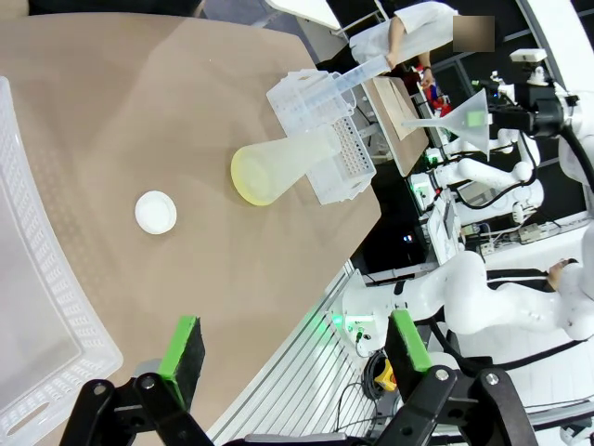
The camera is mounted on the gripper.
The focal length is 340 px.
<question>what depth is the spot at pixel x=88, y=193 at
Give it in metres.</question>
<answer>Depth: 0.33 m.</answer>
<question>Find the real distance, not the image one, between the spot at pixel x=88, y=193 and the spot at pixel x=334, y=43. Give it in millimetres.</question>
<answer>It's about 4306 mm.</answer>
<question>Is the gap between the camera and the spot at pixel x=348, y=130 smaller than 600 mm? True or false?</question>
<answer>false</answer>
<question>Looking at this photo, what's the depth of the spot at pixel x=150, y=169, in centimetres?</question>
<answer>Its depth is about 41 cm.</answer>
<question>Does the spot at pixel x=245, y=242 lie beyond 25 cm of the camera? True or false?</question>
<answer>true</answer>
